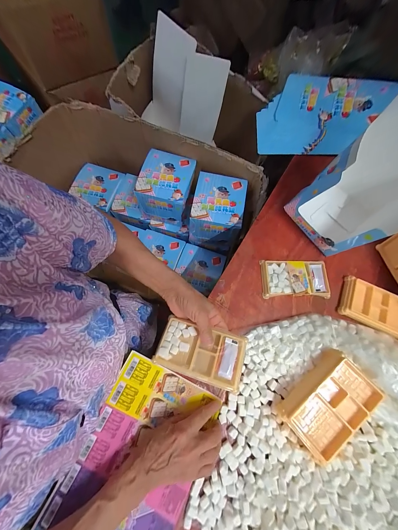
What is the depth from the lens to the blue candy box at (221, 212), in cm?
61.1
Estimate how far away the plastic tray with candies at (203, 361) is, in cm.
30.9
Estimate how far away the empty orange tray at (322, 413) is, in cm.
30.1
